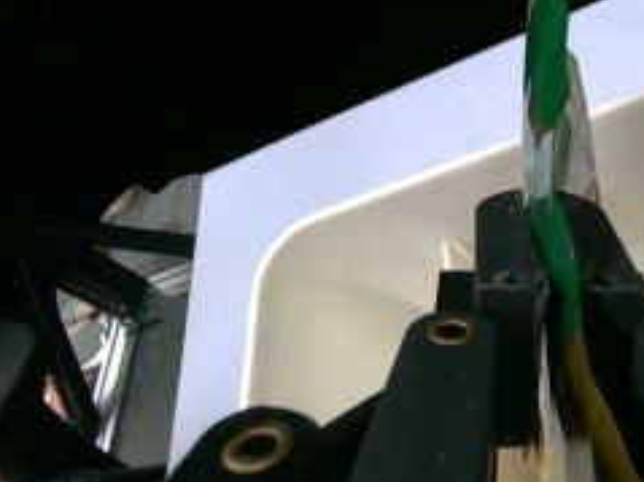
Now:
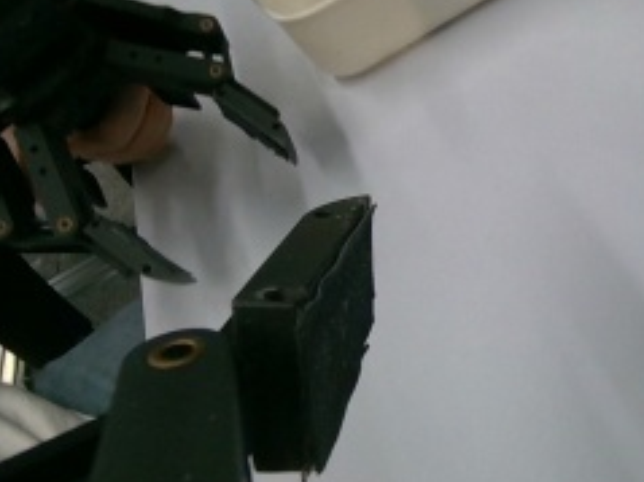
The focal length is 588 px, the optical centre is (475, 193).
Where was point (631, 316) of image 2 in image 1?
out of view
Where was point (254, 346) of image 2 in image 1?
on the gripper
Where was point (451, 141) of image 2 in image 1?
out of view
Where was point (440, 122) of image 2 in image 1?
out of view
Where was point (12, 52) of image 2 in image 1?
out of view
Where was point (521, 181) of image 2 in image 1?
out of view
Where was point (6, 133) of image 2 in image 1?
out of view
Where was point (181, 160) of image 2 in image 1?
out of view
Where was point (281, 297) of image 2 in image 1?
on the gripper
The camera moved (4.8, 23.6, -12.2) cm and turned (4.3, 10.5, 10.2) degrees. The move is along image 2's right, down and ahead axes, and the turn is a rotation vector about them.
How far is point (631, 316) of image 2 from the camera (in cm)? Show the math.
Same point in image 1: out of view, so can't triangulate
Depth ~ 19.0 cm
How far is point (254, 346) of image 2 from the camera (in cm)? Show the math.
Same point in image 1: it moves with the camera, so can't triangulate
Depth ~ 6.8 cm
